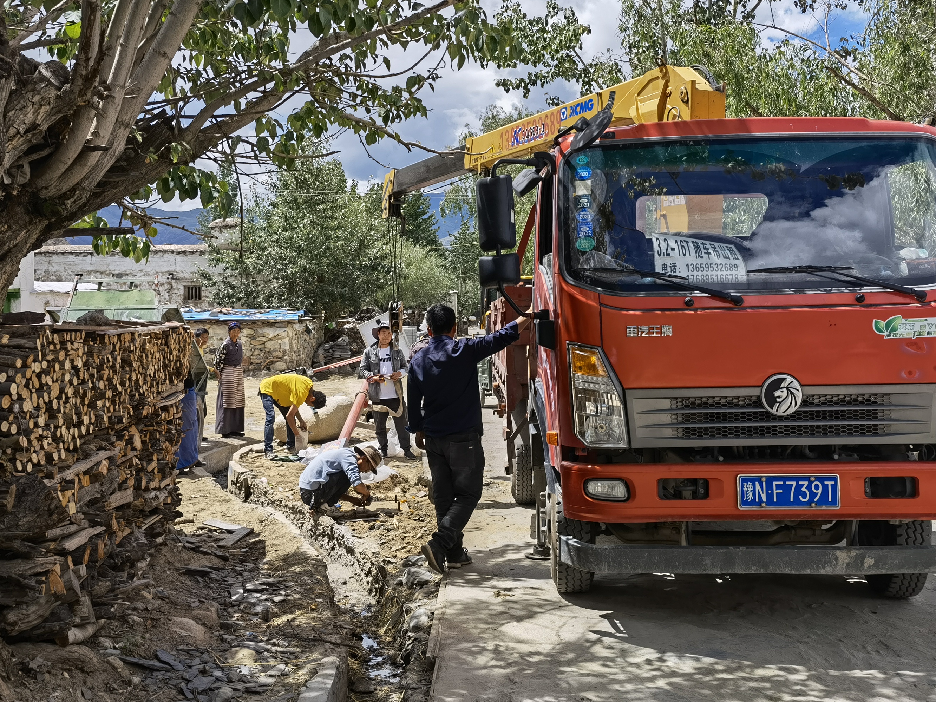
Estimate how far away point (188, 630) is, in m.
5.945
